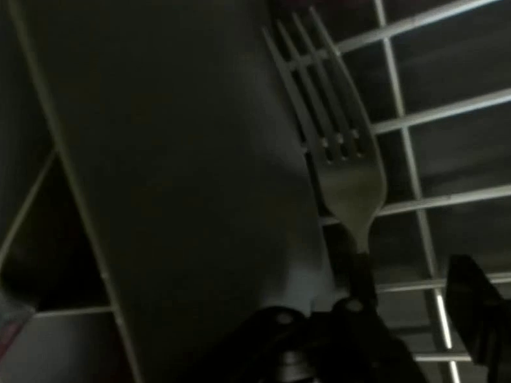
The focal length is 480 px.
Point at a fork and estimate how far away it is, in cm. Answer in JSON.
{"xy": [347, 165], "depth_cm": 18.0}
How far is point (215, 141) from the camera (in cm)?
13.6
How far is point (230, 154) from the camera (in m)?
0.14
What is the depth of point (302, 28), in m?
0.17
